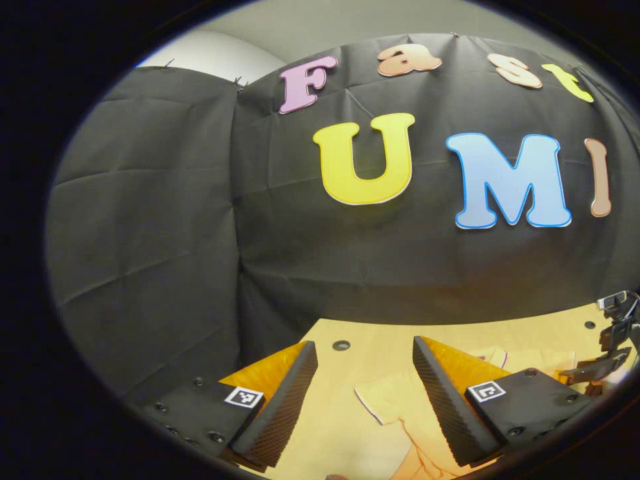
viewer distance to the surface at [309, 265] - 79.9 centimeters
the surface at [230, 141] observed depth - 99.2 centimeters
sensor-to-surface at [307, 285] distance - 80.8 centimeters
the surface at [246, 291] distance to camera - 98.7 centimeters
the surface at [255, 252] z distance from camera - 93.9 centimeters
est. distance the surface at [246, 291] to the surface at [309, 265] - 41.7 centimeters
